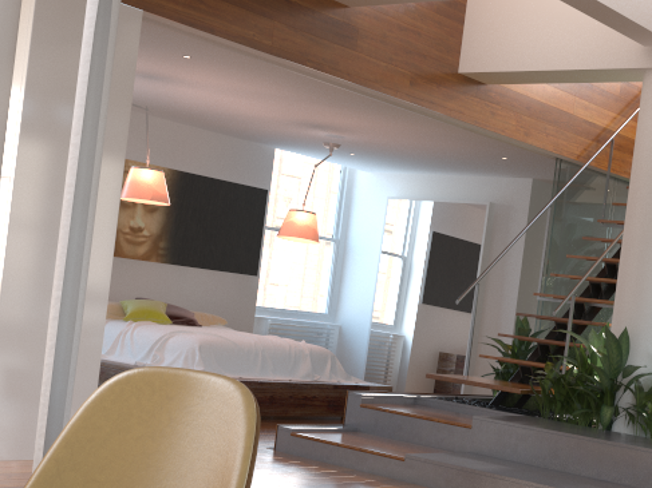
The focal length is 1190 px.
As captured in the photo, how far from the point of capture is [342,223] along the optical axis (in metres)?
13.0

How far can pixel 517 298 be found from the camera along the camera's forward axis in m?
11.4

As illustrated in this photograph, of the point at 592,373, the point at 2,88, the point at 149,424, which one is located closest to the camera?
the point at 149,424

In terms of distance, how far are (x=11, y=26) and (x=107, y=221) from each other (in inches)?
70.0

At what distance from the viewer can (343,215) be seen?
1297 cm

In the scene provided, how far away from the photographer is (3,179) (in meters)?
5.78

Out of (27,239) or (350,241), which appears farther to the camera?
(350,241)

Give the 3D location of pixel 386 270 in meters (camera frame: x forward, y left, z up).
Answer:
(12.41, -0.63, -0.28)

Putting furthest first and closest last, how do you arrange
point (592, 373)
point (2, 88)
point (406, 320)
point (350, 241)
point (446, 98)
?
point (350, 241), point (406, 320), point (446, 98), point (592, 373), point (2, 88)

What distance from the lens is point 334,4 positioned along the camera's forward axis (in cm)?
718

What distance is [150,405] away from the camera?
9.75ft

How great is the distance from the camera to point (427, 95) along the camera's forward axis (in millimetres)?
7869

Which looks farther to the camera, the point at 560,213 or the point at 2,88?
the point at 560,213

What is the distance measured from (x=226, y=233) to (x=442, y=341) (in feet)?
7.76

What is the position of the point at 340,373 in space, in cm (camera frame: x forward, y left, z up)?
(978, -12, -107)

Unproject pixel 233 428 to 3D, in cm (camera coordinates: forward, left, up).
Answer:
(286, 22, -44)

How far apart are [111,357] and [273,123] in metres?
2.42

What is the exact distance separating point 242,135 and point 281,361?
2.78 meters

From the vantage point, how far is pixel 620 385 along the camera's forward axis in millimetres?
6889

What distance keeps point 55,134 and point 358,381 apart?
4569 mm

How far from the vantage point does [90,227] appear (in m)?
4.02

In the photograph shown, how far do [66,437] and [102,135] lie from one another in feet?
4.58

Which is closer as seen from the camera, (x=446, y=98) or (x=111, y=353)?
(x=446, y=98)
